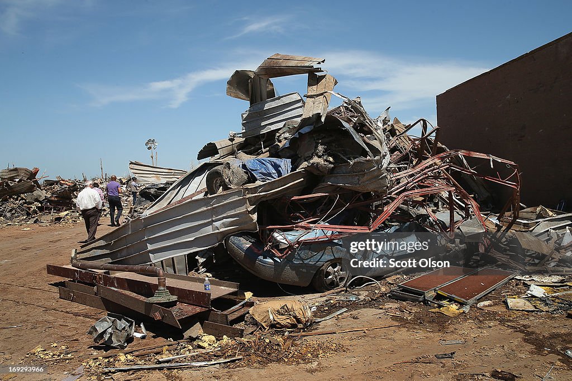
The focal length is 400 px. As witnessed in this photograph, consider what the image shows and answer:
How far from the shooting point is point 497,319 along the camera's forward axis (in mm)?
5004

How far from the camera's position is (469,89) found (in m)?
13.7

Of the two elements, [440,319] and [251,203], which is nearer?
[440,319]

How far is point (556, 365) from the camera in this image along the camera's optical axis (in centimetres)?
373

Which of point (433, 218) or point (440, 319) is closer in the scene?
point (440, 319)

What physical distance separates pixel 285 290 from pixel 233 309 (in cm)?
174

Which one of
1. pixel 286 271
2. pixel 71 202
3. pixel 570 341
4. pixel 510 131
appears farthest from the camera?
pixel 71 202

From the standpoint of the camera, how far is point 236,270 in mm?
7836

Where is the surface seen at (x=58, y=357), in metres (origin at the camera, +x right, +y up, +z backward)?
(-2.52, -1.85, -4.39)

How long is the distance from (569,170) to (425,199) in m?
4.73

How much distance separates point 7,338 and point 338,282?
4657 mm

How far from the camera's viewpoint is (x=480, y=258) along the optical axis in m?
7.47

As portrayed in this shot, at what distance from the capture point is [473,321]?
4.97 metres

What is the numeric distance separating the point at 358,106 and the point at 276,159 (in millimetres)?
1709

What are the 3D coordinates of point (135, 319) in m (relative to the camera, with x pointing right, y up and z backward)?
(-2.05, -1.76, -5.41)

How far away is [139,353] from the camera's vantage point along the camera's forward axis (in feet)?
14.4

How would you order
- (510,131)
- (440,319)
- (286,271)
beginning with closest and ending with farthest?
(440,319) → (286,271) → (510,131)

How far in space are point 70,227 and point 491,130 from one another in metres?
16.2

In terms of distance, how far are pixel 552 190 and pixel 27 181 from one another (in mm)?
21308

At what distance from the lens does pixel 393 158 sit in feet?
27.8

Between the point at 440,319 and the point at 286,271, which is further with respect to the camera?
the point at 286,271

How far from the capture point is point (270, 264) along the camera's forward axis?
249 inches

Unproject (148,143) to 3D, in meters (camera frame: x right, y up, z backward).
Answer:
(-8.89, 3.03, -25.66)
